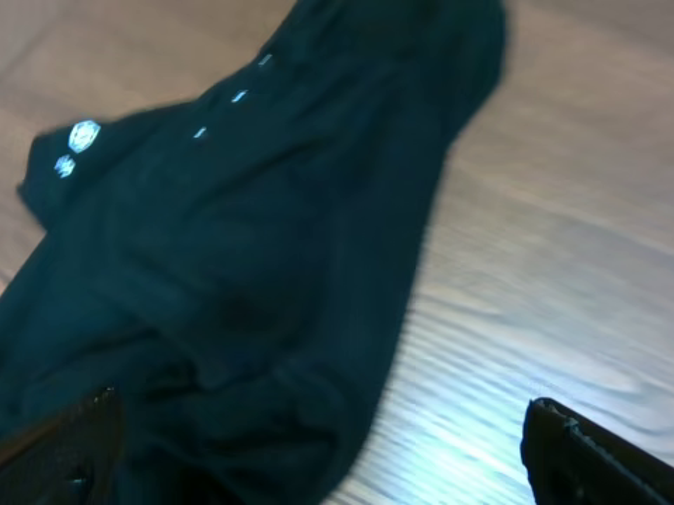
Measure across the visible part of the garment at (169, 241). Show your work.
Actual span: about 25.6 cm
Opposite edges: (22, 187), (400, 326)
Apparent span = sqrt((400 - 22)^2 + (326 - 187)^2) = 403 px
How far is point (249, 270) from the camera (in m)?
0.266
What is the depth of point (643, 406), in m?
0.258
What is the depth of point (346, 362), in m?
0.255
